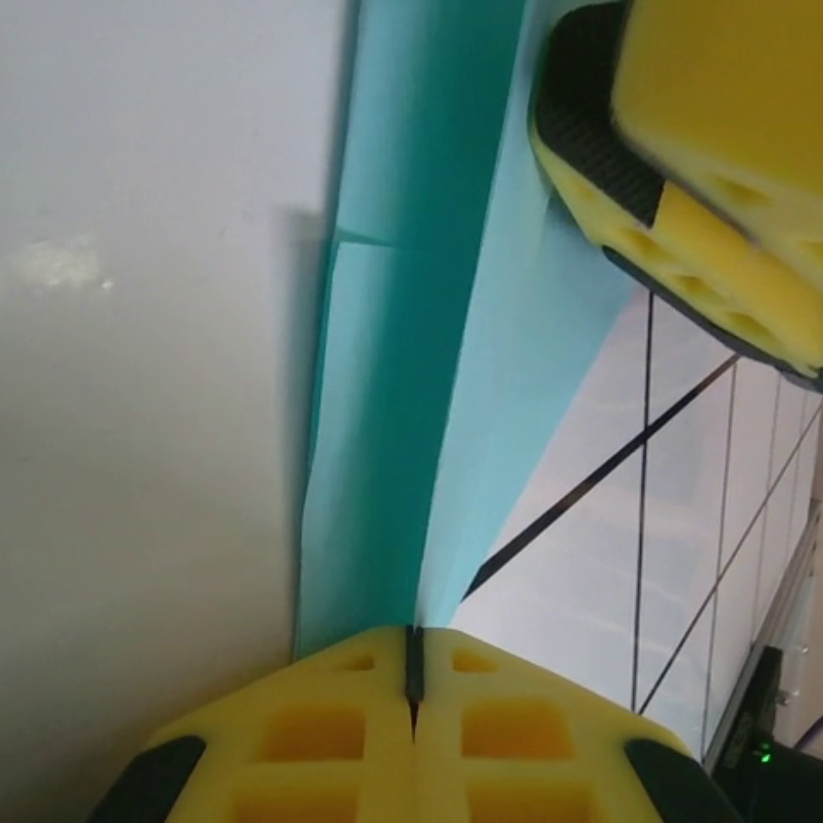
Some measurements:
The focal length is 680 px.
the teal-blue paper seen at (470, 307) depth from viewpoint: 0.09 m
pre-approach TCP alignment for the teal-blue paper seen at (470, 307): 0.01 m to the right / 0.04 m up
